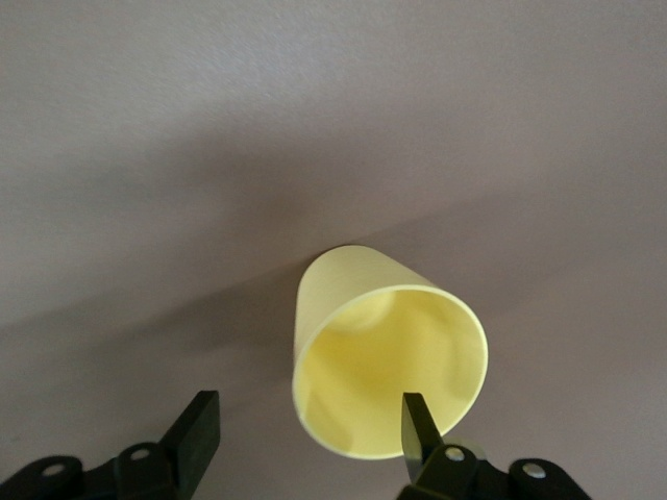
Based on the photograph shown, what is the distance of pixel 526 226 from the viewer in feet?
0.766

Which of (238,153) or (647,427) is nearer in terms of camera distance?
(238,153)

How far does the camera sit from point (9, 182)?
17.4cm

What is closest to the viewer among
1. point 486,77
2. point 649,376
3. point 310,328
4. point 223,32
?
point 310,328

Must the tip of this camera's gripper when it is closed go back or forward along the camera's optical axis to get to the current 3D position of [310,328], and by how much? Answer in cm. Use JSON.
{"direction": "back", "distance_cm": 2.1}

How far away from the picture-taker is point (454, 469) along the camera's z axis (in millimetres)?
103

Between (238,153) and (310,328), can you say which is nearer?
(310,328)

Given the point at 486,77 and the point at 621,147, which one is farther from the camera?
the point at 621,147

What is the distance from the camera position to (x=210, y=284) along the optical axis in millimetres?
209

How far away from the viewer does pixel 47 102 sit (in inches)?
6.57

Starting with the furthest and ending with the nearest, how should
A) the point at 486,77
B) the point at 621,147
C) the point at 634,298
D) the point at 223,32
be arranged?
the point at 634,298 → the point at 621,147 → the point at 486,77 → the point at 223,32

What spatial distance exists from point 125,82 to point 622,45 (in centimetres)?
24.2

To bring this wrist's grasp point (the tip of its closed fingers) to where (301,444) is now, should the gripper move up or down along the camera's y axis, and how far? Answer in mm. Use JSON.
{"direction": "down", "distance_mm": 59}

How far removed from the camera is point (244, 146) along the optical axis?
0.617 feet

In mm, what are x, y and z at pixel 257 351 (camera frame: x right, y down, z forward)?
(-44, 55, 228)

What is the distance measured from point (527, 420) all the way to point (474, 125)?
0.710 ft

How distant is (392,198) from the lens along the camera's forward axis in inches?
8.32

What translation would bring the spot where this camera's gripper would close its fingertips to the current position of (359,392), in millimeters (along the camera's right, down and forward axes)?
(21, 3, 26)

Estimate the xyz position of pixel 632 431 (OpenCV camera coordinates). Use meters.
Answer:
(0.235, 0.141, 0.318)

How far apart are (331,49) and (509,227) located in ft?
0.449

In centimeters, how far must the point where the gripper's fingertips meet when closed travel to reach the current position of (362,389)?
3.5

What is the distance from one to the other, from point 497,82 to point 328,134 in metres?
0.089

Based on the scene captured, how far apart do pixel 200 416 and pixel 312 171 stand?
119mm

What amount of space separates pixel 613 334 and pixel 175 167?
298mm

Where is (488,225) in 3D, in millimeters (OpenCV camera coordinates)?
(86, -16, 229)

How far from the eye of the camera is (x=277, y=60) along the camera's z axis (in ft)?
0.584

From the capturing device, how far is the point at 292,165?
0.196 m
